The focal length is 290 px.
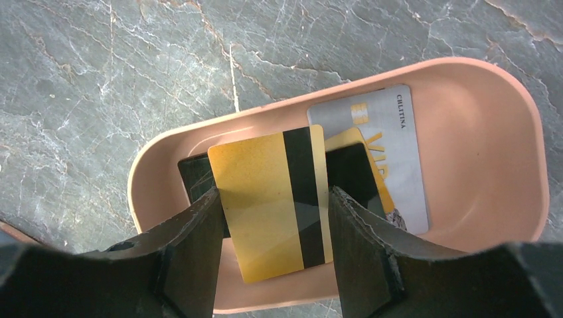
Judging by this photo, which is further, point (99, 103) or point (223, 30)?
point (99, 103)

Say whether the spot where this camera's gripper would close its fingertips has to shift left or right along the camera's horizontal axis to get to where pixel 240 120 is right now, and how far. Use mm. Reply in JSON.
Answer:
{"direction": "left", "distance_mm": 21}

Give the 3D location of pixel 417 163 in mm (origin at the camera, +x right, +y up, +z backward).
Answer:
(78, -2, -163)

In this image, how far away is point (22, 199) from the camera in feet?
0.699

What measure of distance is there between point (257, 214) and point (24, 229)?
0.201m

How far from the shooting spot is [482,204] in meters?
0.157

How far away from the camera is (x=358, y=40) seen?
15.6 centimetres

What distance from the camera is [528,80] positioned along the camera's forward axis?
147mm

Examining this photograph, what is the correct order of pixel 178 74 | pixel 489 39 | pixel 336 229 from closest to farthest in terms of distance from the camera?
pixel 336 229, pixel 489 39, pixel 178 74

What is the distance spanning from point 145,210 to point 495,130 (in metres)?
0.188

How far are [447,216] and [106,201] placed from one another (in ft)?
0.735

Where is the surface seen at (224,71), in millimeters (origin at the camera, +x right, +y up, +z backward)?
(-33, 53, -171)

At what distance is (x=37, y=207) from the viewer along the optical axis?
0.698 ft

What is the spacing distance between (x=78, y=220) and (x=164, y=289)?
0.187 meters

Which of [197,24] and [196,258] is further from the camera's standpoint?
[197,24]

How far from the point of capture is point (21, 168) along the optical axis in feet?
0.682

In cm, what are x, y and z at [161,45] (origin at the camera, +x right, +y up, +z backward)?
(-7.2, 7.0, -17.3)

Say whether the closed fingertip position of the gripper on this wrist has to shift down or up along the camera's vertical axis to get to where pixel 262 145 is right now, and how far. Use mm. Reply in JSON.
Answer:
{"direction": "up", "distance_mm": 24}

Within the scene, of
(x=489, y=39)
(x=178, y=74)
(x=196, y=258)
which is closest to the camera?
(x=196, y=258)

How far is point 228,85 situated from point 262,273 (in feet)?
0.360

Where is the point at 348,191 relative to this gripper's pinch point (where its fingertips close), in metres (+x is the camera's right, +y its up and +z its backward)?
(0.040, -0.001, -0.013)

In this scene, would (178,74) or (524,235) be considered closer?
(524,235)

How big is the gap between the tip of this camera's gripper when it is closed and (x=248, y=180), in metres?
0.018

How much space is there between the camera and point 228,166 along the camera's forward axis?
0.136 metres

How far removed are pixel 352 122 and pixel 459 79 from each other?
56 millimetres

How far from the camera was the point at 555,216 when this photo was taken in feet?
0.520

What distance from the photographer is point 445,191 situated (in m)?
0.165
